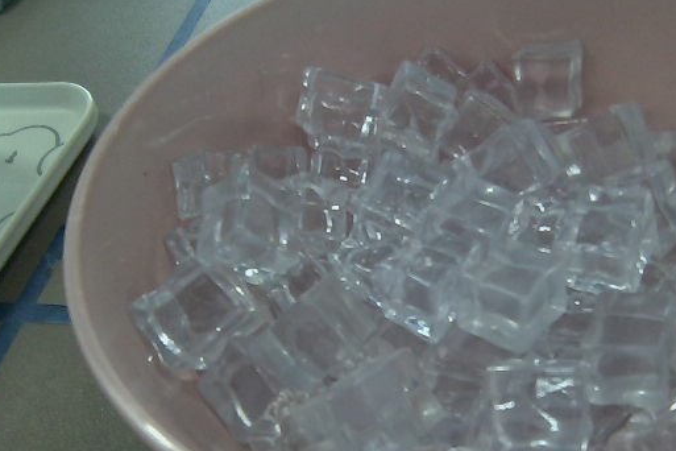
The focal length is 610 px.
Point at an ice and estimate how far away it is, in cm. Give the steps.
Pixel: (547, 67)
Opposite edges: (547, 42), (547, 118)
Size in the image = 118 - 42 = 76 px
Real size ≈ 2.7 cm
Depth = focal length × real size / size in the image = 610 × 2.7 / 76 = 21.7 cm
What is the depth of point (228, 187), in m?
0.176
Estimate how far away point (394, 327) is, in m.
0.174
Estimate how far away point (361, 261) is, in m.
0.181
